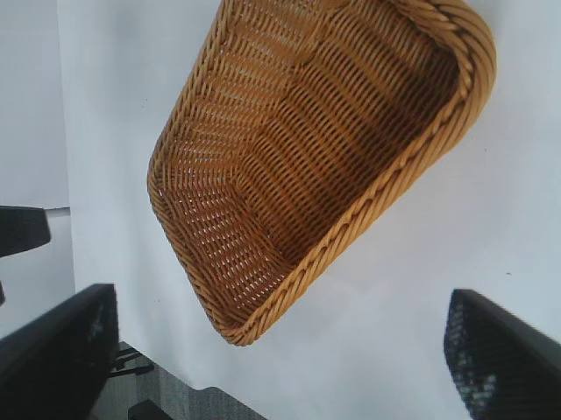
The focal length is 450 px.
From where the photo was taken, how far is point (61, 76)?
0.701m

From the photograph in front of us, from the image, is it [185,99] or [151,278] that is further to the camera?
[151,278]

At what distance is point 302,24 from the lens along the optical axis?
1.151 feet

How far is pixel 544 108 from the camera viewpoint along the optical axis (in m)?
0.265

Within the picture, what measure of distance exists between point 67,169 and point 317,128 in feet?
1.656

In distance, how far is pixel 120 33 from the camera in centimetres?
57.6

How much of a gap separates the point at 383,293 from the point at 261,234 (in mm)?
124

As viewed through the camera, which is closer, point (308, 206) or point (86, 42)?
point (308, 206)

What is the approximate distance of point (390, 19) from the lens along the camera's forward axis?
31.8cm

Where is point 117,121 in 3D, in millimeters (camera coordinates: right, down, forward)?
(-218, -105, 596)

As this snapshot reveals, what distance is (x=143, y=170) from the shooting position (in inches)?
22.17

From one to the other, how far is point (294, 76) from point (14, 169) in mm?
508

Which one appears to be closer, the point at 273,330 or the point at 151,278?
the point at 273,330

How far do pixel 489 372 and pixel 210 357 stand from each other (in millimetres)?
438

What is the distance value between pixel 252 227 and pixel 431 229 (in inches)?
6.60

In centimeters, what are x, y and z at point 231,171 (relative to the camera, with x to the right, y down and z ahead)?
(-5.0, -2.8, 43.6)

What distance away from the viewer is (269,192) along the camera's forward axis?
0.412 m

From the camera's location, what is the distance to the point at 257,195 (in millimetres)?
423

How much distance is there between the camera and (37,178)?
0.697 m

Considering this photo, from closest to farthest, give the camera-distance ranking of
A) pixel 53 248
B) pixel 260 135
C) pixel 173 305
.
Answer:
pixel 260 135 < pixel 173 305 < pixel 53 248

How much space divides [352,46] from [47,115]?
0.546 meters

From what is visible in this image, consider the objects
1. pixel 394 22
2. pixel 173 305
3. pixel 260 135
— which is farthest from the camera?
pixel 173 305

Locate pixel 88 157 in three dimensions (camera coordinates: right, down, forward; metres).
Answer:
(-0.283, -0.063, 0.659)
